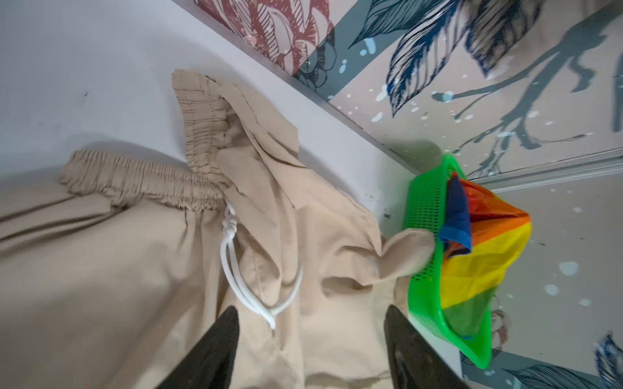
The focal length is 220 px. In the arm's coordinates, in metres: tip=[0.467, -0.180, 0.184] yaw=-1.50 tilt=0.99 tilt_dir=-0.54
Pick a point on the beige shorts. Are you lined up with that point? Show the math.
Beige shorts: at (135, 269)
Spot straight below the gripper: (196, 286)
Error right in the image ≈ -0.049 m
Error up in the image ≈ 0.016 m
Image right, in the arm's axes = (cos(yaw), sin(yaw)) = (cos(-1.50), sin(-1.50)) = (0.071, -0.997)
Image up, in the arm's axes = (-sin(yaw), cos(yaw)) = (0.997, 0.071)
Move = error right × image right + error up × image up = -0.049 × (0.071, -0.997) + 0.016 × (0.997, 0.071) = (0.012, 0.050) m
Goal = tip + move = (0.467, -0.180) + (0.012, 0.050) = (0.479, -0.130) m
Distance to move = √(0.012² + 0.050²) = 0.051 m
Lined up (within 0.02 m)? 0.051 ≥ 0.02, so no
